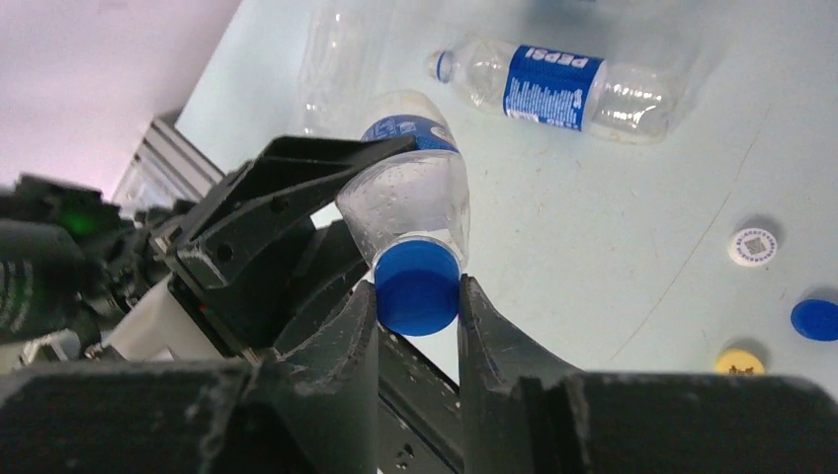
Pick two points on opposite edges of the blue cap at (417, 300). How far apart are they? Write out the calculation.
Real span ≈ 3.3 cm
Opposite edges: (417, 238), (417, 336)
Span in the image = 336 - 238 = 98 px
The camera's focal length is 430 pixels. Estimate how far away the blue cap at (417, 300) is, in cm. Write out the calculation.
Depth = focal length * real span / span in the image = 430 * 3.3 / 98 = 14.5 cm
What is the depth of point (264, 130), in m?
0.573
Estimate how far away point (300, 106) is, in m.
0.549
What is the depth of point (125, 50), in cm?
59.0
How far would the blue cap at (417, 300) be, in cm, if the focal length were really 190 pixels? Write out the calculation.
Depth = focal length * real span / span in the image = 190 * 3.3 / 98 = 6.4 cm
